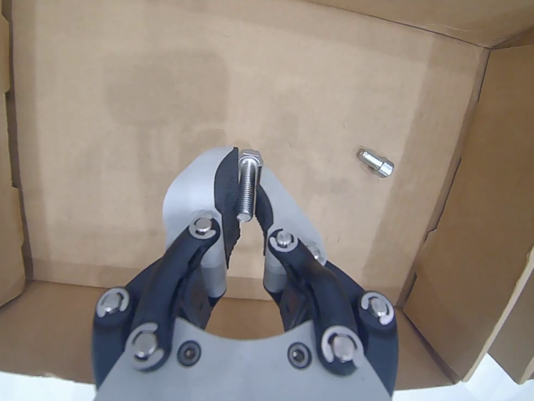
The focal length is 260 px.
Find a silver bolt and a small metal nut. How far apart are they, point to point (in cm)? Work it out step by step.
Silver bolt: at (247, 197), depth ≈ 12.3 cm
Small metal nut: at (375, 163), depth ≈ 16.7 cm
Offset in the image plane ≈ 8.5 cm
Depth offset = 16.7 - 12.3 = 4.4 cm
Straight-line distance = sqrt(offset in the image plane^2 + depth offset^2) = sqrt(8.5^2 + 4.4^2) = 9.6 cm
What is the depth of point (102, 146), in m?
0.156
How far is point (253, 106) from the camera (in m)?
0.159
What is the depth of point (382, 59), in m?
0.157
